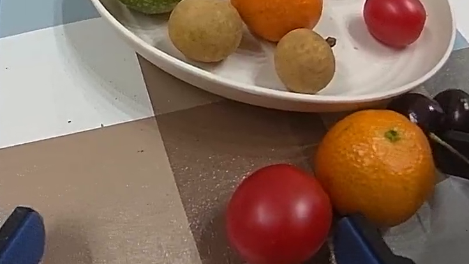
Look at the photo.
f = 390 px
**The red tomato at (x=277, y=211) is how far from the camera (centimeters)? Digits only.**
13

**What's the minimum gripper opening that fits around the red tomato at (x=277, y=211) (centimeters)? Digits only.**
4

